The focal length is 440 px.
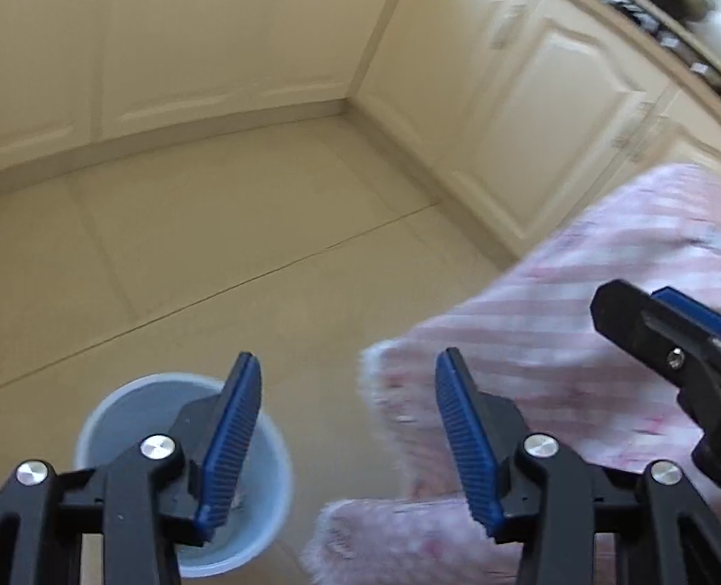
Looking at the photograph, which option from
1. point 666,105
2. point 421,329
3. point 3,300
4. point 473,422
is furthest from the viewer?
point 666,105

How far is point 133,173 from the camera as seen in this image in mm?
973

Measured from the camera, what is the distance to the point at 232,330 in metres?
0.855

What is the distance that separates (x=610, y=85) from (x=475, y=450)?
3.493 ft

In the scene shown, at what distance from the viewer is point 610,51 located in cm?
79.2

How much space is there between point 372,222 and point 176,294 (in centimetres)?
57.4

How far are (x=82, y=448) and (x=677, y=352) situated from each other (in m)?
0.519

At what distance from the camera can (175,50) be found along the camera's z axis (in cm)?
83.0

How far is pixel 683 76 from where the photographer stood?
69.0cm

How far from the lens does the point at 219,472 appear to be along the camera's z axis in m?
0.079

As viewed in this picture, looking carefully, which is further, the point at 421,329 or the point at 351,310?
the point at 351,310

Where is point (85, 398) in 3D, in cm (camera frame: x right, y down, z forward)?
(-48.0, 19.8, 65.5)

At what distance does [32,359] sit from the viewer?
64.2 centimetres

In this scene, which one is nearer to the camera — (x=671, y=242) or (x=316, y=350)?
(x=671, y=242)

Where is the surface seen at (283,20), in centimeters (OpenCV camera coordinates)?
(-19.5, -68.9, 95.7)

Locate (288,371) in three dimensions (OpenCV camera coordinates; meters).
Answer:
(-0.140, 0.156, 0.852)

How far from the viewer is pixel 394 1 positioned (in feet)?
3.695

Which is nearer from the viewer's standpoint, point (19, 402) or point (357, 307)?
point (19, 402)

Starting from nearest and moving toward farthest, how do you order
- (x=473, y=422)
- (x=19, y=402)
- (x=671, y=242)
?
(x=473, y=422), (x=671, y=242), (x=19, y=402)

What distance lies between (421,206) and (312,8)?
0.669 metres

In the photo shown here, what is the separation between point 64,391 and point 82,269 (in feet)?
0.889

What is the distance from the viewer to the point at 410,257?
1.176 meters

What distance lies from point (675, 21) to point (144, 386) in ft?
4.434
